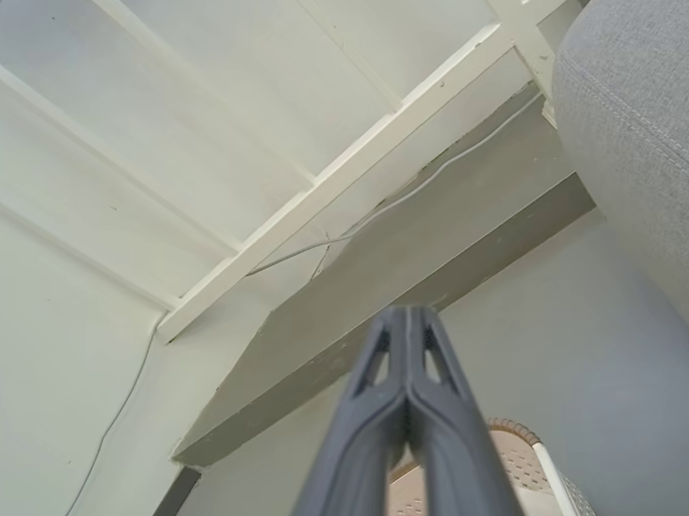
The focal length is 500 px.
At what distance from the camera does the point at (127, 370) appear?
approximately 0.990 metres
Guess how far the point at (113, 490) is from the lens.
approximately 0.983 metres
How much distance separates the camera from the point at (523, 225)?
approximately 0.715 metres
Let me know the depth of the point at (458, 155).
approximately 0.906 metres
